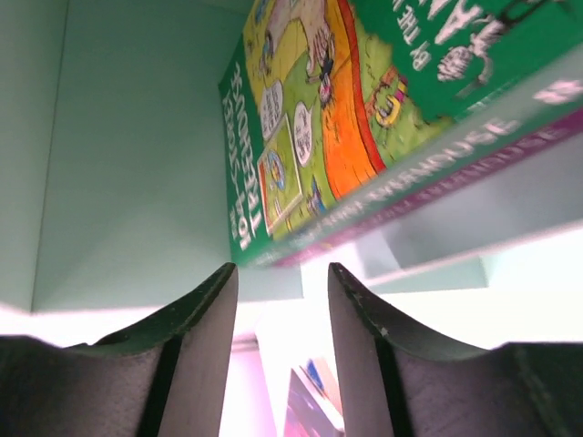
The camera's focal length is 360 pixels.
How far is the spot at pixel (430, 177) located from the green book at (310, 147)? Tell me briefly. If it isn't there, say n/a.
The spot at pixel (430, 177) and the green book at (310, 147) are 0.044 m apart.
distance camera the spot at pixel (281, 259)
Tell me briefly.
From the viewpoint of this photo, the spot at pixel (281, 259) is 0.197 m away.
